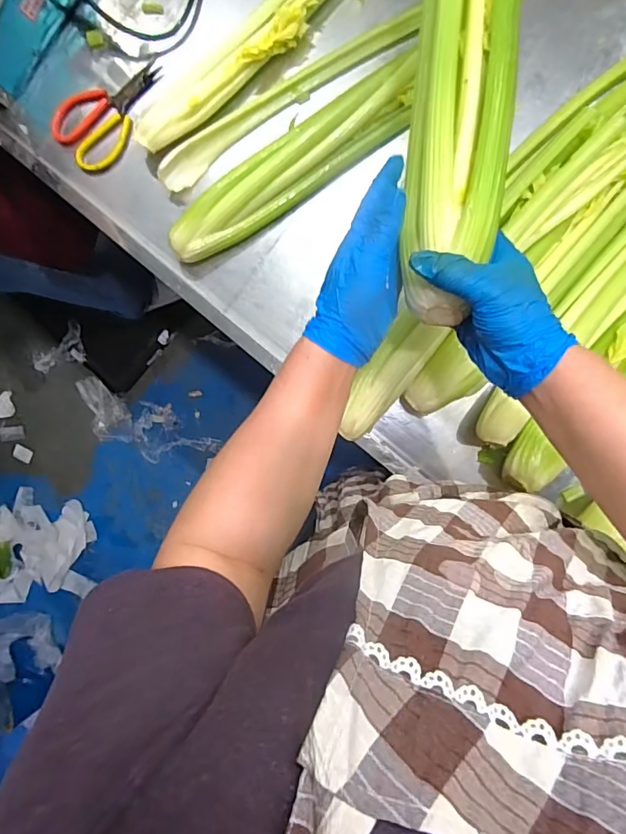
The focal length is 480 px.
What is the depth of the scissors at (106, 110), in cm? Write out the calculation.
Opposite edges: (60, 144), (155, 60)
Actual size across the view ~ 16.2 cm
Size in the image = sqrt((155 - 60)**2 + (144 - 60)**2) = 127 px
Distance from the camera = focal length * actual size / size in the image = 480 * 16.2 / 127 = 61.2 cm
